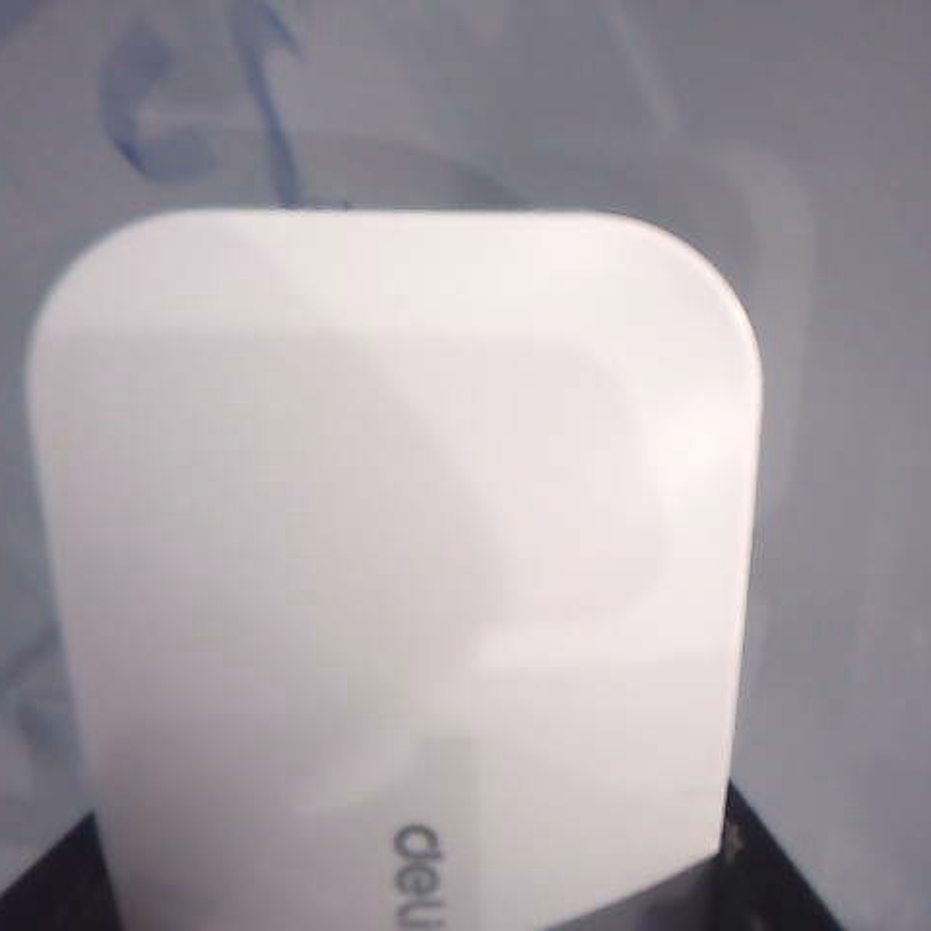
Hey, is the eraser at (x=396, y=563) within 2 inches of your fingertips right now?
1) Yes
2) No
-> 1) Yes
